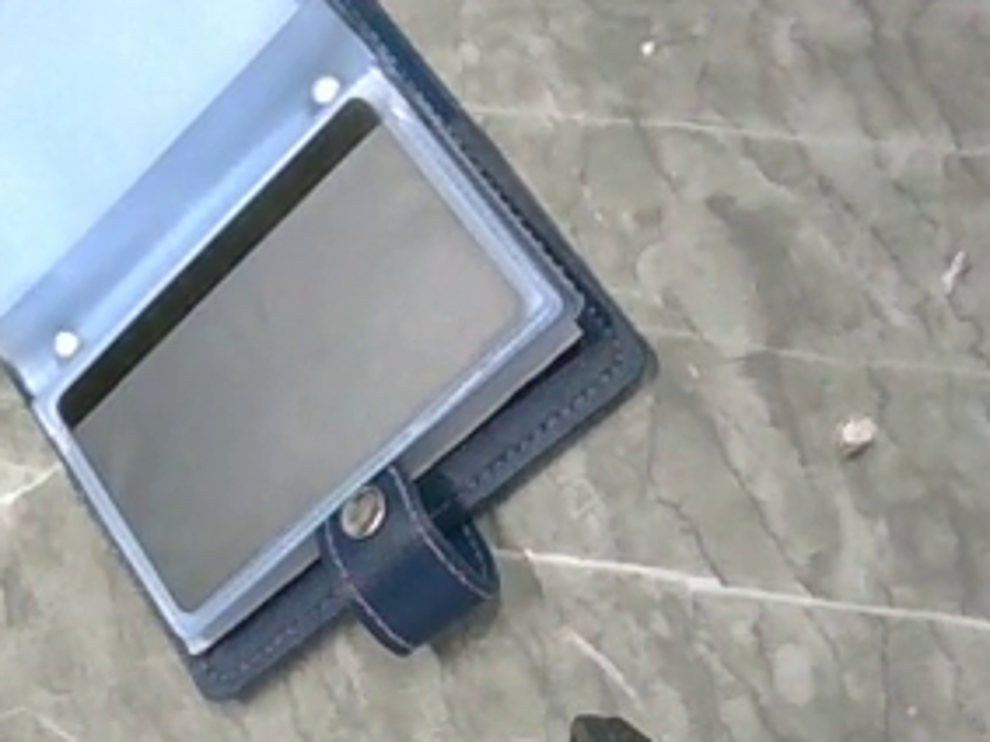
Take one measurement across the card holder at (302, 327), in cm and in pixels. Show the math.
Physical size ≈ 10.0 cm
Edges: (29, 398), (438, 86)
Size in pixels = √((438 - 29)² + (398 - 86)²) = 514 px
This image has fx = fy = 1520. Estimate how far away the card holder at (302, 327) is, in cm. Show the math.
Depth = focal length × physical size / size in pixels = 1520 × 10.0 / 514 = 29.6 cm
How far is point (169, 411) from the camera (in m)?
0.287
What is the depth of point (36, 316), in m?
0.300
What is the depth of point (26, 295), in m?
0.300
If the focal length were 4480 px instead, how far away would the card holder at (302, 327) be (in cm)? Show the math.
Depth = focal length × physical size / size in pixels = 4480 × 10.0 / 514 = 87.2 cm
